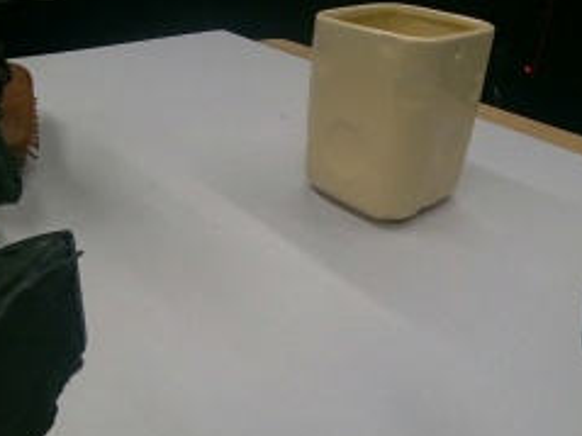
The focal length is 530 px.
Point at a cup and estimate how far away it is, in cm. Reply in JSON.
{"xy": [398, 54], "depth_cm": 26.0}
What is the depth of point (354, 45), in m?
0.276
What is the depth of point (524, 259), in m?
0.294
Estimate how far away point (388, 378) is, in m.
0.217
